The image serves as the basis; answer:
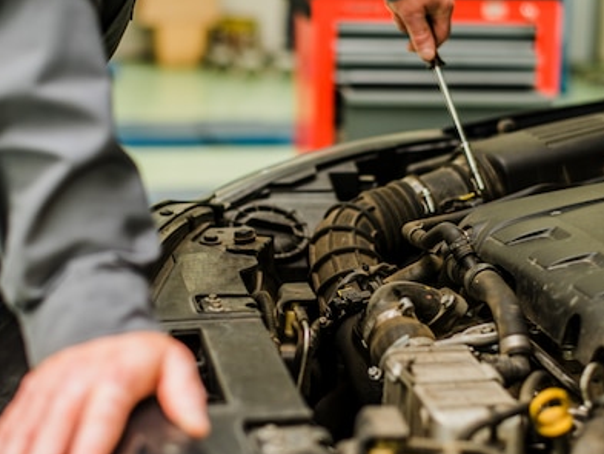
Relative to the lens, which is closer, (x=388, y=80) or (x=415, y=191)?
(x=415, y=191)

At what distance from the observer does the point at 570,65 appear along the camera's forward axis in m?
7.57

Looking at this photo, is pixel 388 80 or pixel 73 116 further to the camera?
pixel 388 80

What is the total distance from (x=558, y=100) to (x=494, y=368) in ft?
17.6

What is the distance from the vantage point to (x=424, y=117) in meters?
3.96

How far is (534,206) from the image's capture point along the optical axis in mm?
1484

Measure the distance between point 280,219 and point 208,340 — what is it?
2.08 ft

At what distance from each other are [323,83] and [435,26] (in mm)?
2257

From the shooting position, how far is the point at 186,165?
16.7ft

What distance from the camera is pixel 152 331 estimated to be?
916 mm

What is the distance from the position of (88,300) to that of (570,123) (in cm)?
131

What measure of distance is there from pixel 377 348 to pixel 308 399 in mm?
186

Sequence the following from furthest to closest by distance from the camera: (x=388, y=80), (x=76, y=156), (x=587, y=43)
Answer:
(x=587, y=43) > (x=388, y=80) > (x=76, y=156)

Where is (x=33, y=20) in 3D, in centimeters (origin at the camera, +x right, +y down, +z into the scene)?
(-24, -18, 92)

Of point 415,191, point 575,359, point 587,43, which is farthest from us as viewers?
point 587,43

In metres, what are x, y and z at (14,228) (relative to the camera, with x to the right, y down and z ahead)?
(-0.25, 0.00, 0.92)

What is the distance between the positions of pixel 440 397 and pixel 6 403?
46 cm

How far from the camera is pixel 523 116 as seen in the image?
2.18m

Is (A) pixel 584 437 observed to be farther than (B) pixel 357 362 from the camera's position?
No

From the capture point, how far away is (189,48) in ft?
25.0

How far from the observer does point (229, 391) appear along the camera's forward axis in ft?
3.42

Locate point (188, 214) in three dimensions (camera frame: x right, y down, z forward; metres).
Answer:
(-0.18, -0.02, 1.67)

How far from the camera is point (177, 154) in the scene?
209 inches
